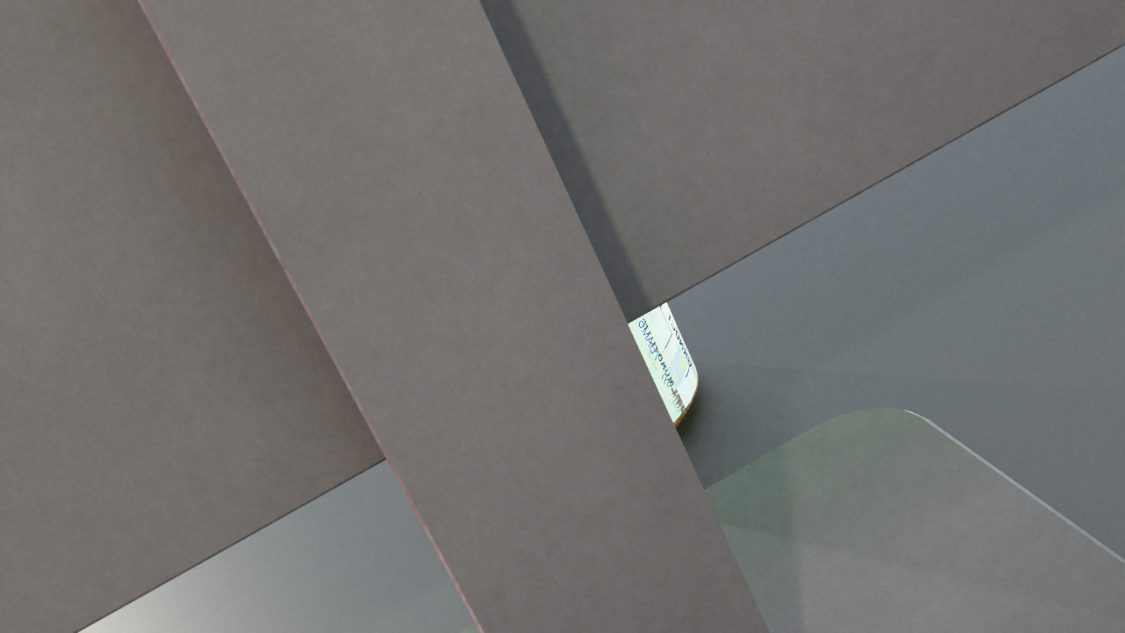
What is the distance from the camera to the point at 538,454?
386mm

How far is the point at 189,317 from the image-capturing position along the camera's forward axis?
0.382 metres

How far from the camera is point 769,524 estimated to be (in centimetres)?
50.7

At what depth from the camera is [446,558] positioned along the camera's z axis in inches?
15.23

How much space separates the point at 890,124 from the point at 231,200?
0.146 meters

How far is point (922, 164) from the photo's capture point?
681 mm

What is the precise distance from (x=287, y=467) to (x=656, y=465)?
77 mm

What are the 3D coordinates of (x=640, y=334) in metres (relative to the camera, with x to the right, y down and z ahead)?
(0.024, 0.005, 0.573)

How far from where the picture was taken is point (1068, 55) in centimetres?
42.8

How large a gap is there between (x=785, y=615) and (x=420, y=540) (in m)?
0.162

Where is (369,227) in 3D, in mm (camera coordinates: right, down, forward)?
(-37, -17, 360)

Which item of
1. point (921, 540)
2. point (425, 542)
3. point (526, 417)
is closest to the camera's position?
point (526, 417)

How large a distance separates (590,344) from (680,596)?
0.063 metres

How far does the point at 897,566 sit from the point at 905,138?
11.2 cm

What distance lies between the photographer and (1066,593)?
0.434m

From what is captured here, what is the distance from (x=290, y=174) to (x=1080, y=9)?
0.614 ft

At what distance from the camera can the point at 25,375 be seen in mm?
375

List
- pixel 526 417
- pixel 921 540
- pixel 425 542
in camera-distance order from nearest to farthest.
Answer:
pixel 526 417
pixel 921 540
pixel 425 542

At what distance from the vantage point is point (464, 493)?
38.4 centimetres

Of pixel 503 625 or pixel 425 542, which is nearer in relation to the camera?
pixel 503 625

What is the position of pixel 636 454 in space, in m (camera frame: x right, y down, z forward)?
(0.015, 0.029, 0.394)

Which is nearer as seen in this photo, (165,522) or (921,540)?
(165,522)
